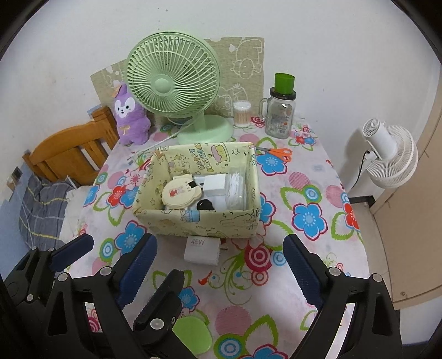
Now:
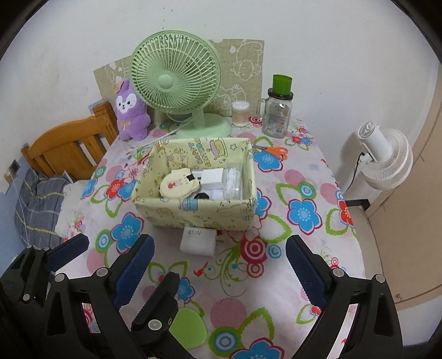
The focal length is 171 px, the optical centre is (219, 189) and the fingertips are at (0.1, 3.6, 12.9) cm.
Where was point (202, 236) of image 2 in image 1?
[205, 246]
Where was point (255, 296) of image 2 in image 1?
[259, 304]
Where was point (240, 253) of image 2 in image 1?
[244, 261]
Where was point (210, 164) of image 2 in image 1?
[213, 169]
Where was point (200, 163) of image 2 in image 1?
[202, 168]
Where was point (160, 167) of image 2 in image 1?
[161, 174]
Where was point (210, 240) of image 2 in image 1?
[213, 249]
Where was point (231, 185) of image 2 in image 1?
[234, 191]
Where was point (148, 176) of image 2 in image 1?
[149, 185]
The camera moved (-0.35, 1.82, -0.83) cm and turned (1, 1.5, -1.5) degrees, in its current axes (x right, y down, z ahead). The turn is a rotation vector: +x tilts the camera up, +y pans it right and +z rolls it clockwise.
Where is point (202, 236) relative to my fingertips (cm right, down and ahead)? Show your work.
Match in image 1: (205, 246)
Lens distortion: small
Corrected for the turn = (205, 246) rotated by (-1, -1.5, 1.5) degrees = (199, 249)
Parallax in y = 249 - 236 = 13 px
Pixels from centre = 249 - 189 = 60 px
Depth = (focal length * move down - pixels from centre * move ahead) / parallax = (171 * 1.82 - 60 * (-0.83)) / 13 = (311.22 - (-49.8)) / 13 = 361.02 / 13 = 27.8 cm
Right of the camera: about -3.0 cm
Down from the camera: about 8.0 cm
Offset = (right, down, depth) - fingertips = (-3.0, 8.0, 27.8) - (0.1, 3.6, 12.9) = (-3.1, 4.4, 14.9) cm
Between the fingers? no
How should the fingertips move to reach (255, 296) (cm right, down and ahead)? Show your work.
Match in image 1: (259, 304)
Lens distortion: too large to triangulate
Depth: about 23.1 cm
Right of the camera: about 5.8 cm
Down from the camera: about 17.3 cm
Offset = (right, down, depth) - fingertips = (5.8, 17.3, 23.1) - (0.1, 3.6, 12.9) = (5.7, 13.7, 10.2) cm
Between the fingers? no
